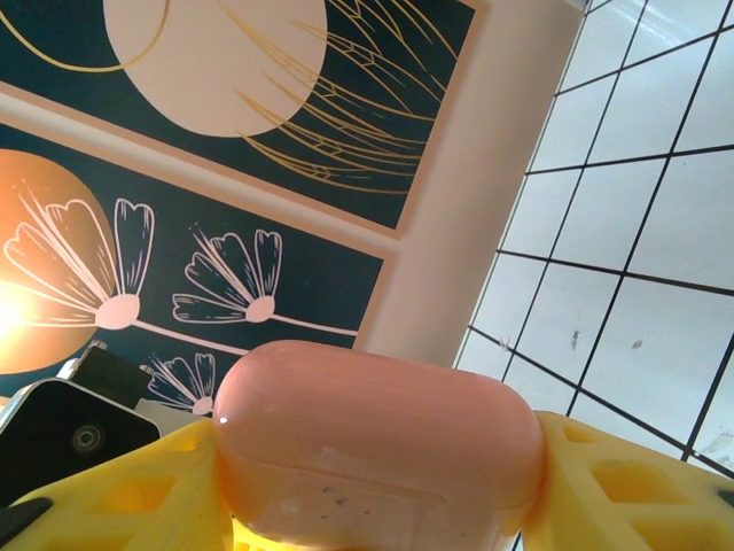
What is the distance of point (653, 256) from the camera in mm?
343

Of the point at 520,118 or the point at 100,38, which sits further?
the point at 520,118

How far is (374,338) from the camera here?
0.63 meters

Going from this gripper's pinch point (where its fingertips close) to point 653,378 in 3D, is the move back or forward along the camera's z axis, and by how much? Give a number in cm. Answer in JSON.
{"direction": "forward", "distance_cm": 21.8}

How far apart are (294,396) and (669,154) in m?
0.40

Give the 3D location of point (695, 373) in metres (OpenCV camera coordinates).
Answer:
(0.209, 0.059, 0.285)

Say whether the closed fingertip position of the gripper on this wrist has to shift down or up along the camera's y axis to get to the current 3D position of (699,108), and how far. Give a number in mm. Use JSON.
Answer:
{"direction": "up", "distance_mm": 167}

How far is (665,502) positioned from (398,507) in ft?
0.13

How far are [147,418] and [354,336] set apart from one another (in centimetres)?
47.7

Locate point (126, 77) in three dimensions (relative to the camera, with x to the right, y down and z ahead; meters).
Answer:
(-0.277, -0.234, 0.517)

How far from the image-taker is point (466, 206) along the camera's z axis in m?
0.63

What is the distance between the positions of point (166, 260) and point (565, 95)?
1.698 ft

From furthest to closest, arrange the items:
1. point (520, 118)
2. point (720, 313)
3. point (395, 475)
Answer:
point (520, 118) > point (720, 313) > point (395, 475)

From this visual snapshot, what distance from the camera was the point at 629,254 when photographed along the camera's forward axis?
0.37 metres

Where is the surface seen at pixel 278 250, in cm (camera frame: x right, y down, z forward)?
(-11.4, -3.8, 58.6)

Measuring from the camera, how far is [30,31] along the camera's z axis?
19.32 inches

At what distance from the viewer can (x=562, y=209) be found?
46.6 cm

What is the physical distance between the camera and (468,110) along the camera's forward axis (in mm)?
610

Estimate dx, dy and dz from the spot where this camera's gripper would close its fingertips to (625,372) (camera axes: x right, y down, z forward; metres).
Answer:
(0.190, 0.034, 0.240)

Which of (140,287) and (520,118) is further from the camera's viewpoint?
(520,118)

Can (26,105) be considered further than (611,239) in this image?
Yes

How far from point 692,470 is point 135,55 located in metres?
0.62

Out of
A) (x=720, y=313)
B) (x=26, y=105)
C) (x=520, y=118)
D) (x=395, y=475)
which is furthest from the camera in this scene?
(x=520, y=118)

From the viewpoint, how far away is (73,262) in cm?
53.3

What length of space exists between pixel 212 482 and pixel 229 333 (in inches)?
21.36

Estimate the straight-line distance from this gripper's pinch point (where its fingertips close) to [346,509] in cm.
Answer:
2.0

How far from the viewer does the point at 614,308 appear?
1.188 ft
